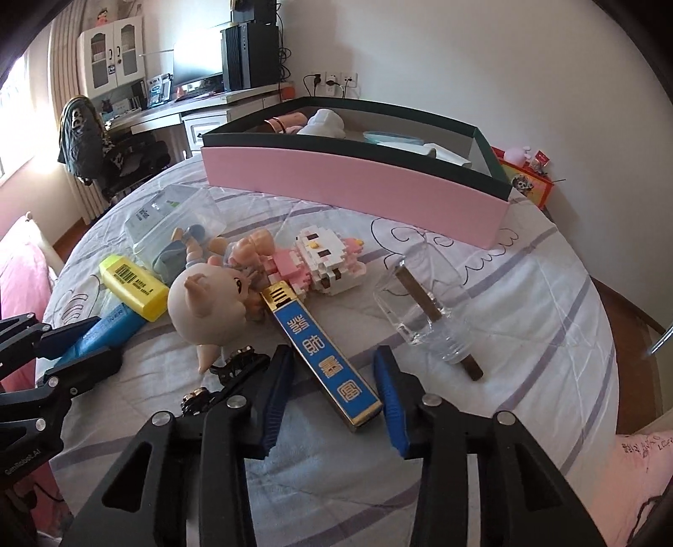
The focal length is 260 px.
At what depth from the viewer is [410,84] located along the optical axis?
0.931 meters

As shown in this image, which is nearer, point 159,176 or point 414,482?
point 414,482

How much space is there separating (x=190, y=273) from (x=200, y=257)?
14 millimetres

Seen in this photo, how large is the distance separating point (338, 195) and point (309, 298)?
100 mm

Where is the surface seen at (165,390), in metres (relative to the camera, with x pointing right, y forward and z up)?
(-0.082, 0.102, -0.051)

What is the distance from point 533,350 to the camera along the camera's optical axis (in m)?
0.118

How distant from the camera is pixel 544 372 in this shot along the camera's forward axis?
0.355 ft

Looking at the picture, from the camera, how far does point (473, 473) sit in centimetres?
8.0

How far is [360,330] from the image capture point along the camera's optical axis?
13.2 cm

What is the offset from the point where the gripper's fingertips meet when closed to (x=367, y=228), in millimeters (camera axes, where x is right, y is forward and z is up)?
(26, 60, 81)

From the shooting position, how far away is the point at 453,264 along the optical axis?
6.52 inches

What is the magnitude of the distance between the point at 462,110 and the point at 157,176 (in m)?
1.304

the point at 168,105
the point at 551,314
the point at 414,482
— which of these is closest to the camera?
the point at 414,482

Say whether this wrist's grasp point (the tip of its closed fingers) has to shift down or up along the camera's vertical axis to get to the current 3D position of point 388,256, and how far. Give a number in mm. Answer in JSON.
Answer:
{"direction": "up", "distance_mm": 58}

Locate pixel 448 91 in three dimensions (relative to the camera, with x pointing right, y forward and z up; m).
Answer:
(0.560, 0.880, 0.946)

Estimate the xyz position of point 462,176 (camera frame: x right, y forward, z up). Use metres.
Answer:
(0.091, 0.152, 0.078)

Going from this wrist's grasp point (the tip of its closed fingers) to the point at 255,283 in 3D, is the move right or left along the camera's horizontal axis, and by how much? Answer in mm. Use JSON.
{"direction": "left", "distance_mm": 40}

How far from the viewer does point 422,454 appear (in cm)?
6.3

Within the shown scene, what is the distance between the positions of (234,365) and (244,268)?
46mm

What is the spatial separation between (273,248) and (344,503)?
129mm

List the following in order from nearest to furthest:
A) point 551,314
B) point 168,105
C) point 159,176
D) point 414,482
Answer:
point 414,482
point 551,314
point 159,176
point 168,105

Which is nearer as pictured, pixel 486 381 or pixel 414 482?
pixel 414 482

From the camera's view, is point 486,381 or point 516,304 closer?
point 486,381

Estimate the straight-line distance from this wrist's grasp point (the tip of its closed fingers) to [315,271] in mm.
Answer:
47

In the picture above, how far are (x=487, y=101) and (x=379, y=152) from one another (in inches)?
49.66

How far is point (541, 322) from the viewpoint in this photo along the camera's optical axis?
0.132 m

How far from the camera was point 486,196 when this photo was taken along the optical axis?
0.500 ft
